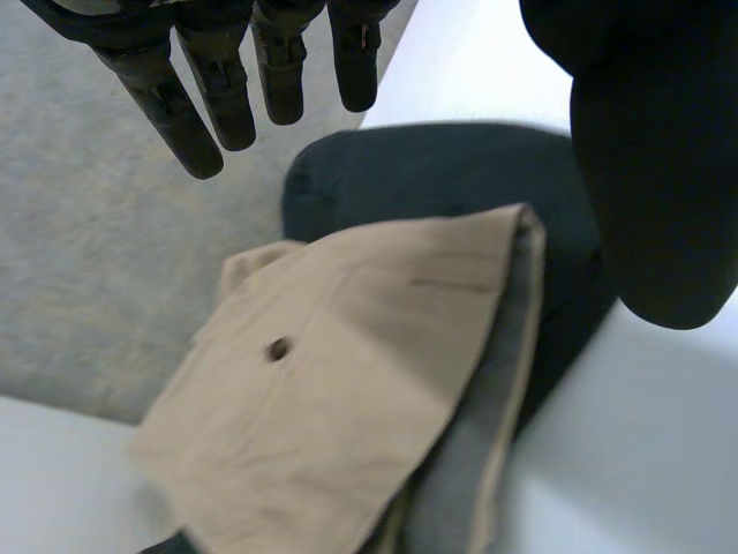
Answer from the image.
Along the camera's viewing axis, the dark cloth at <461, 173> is 27.6 cm out.
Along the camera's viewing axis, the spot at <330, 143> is 42.5 cm out.
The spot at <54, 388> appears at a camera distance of 48.7 cm.
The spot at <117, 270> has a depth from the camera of 48.0 cm.
